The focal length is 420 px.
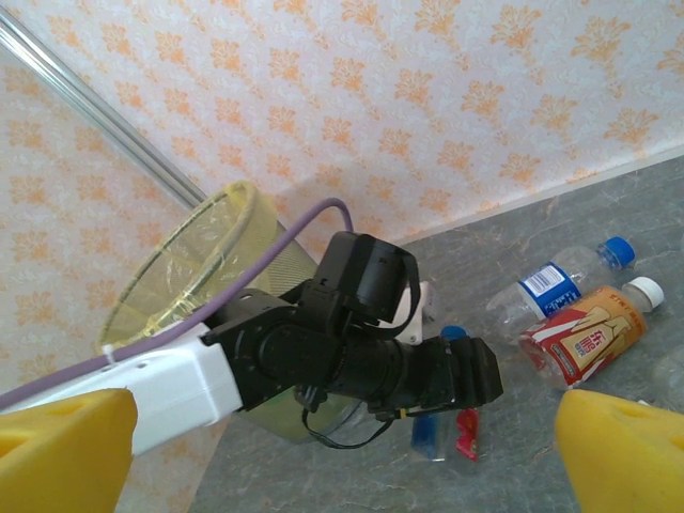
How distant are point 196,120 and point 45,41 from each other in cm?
27.3

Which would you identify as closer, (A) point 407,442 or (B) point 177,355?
(B) point 177,355

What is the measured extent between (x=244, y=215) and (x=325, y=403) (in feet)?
0.847

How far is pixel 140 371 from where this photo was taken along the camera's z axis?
0.757 feet

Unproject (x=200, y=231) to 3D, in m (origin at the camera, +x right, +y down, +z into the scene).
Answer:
(-0.218, -0.032, 0.624)

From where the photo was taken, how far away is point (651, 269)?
1.392ft

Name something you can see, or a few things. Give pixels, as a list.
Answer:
- bin [214, 241]

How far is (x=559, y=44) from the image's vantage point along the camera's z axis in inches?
19.21

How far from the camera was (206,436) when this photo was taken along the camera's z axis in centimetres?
76.1

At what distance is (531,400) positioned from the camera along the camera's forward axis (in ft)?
1.358

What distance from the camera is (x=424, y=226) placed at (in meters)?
0.751

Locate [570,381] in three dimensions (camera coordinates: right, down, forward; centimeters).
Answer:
(19.6, 11.2, 36.2)

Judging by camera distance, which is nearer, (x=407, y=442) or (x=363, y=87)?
(x=407, y=442)

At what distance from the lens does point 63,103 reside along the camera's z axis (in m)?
0.720

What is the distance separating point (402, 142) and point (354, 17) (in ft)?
0.621

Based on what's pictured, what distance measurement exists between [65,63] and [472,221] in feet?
2.421

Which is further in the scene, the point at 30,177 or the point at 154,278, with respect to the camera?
the point at 30,177

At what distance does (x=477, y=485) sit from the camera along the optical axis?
1.286 ft
